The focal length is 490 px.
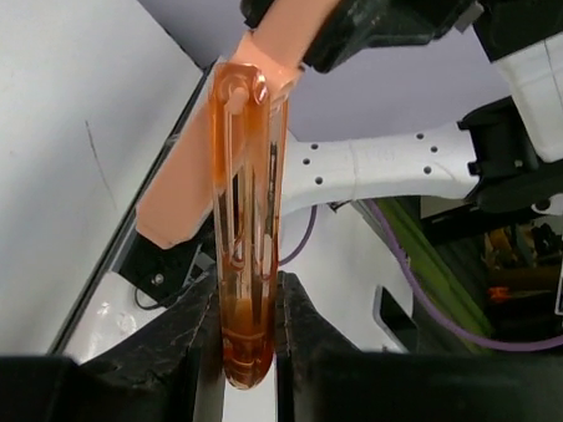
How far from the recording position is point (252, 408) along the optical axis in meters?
0.57

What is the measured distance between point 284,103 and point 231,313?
4.7 centimetres

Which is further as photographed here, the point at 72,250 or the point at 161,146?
the point at 161,146

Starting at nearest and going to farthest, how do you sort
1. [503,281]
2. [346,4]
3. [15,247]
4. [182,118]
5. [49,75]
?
[346,4] → [15,247] → [49,75] → [182,118] → [503,281]

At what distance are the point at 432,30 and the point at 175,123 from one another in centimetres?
50.4

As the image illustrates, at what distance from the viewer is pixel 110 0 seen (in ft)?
1.95

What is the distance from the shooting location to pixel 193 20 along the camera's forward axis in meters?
0.69

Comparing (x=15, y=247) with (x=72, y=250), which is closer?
(x=15, y=247)

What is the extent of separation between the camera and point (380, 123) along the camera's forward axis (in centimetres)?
76.6

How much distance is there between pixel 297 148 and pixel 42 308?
0.27m

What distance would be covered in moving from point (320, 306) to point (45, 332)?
417 mm

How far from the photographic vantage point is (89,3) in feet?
1.85

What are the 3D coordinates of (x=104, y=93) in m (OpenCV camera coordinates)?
(-0.197, -0.130, 0.540)

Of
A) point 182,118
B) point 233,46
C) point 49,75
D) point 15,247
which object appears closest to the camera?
point 15,247

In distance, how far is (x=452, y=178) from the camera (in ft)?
1.46

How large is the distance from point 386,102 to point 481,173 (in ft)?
1.04

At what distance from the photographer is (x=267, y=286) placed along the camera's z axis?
0.355 ft

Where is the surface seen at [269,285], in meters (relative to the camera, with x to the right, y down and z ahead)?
(-0.003, 0.017, 0.109)

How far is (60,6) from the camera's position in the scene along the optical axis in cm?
53.0

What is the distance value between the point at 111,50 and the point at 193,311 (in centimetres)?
54.4

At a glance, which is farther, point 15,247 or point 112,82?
point 112,82

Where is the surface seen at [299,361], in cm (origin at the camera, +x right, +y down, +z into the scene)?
(0.3, 2.3, 7.4)

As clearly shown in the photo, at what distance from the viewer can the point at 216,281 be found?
4.87 inches
